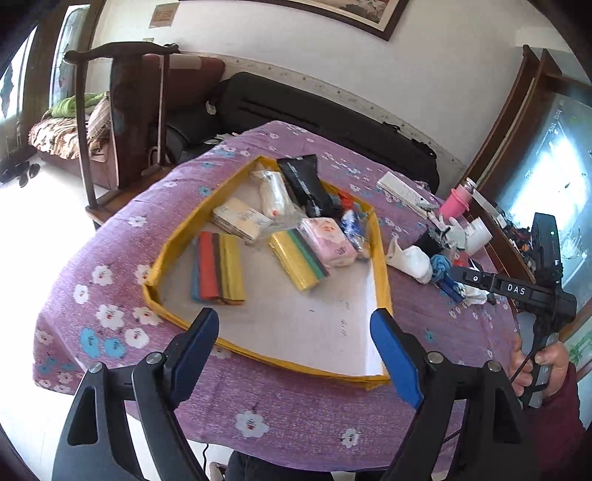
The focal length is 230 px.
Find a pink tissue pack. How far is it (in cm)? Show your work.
Pixel: (328, 240)
Edge pixels: (311, 218), (346, 266)
Size in pixels = √((346 - 311)² + (266 - 218)²) = 59 px
Actual size ≈ 8.2 cm
Depth = focal length × actual size / size in pixels = 230 × 8.2 / 59 = 32.0 cm
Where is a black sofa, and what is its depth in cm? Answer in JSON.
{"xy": [333, 114], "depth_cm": 142.7}
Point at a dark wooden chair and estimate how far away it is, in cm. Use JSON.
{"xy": [122, 111], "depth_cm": 46.3}
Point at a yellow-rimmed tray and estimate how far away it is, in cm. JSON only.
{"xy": [379, 259], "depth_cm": 29.8}
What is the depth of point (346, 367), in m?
0.202
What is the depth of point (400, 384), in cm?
7.1
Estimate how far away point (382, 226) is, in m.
0.447
